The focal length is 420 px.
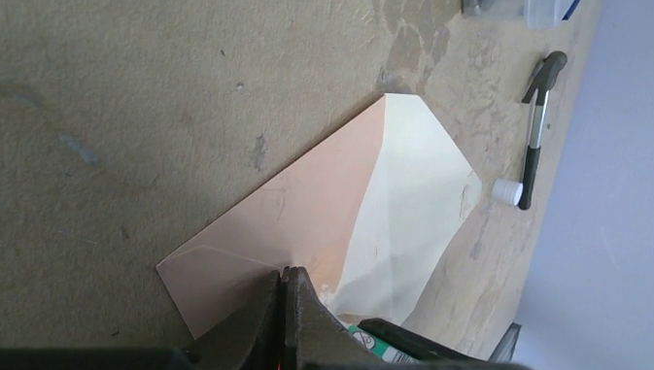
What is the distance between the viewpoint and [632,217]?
0.63 m

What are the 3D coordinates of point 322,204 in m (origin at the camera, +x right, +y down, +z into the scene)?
(-0.002, 0.008, 0.159)

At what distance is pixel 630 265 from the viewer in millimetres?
637

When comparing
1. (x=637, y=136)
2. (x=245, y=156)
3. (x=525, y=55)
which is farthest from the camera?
(x=637, y=136)

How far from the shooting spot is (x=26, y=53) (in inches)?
2.93

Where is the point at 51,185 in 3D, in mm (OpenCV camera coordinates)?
(-57, 0, 82)

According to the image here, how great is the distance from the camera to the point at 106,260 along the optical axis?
96mm

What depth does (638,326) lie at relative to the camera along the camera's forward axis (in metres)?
0.64

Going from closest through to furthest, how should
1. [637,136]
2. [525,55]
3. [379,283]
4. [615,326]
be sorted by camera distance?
[379,283], [525,55], [637,136], [615,326]

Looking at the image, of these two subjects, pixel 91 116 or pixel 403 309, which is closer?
pixel 91 116

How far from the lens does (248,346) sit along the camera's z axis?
0.253 feet

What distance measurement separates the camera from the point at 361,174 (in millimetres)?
177

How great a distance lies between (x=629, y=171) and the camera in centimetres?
62.0

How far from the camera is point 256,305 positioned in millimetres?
103

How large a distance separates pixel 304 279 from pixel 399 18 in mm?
116

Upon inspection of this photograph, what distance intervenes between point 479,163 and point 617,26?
0.46 meters

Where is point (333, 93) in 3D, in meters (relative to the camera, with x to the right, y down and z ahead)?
(0.002, -0.032, 0.152)

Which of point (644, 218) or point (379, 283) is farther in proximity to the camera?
point (644, 218)

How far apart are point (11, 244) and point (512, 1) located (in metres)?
0.22

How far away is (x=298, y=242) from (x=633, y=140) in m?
0.65

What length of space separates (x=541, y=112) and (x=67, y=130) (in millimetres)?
408

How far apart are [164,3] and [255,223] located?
2.64 inches
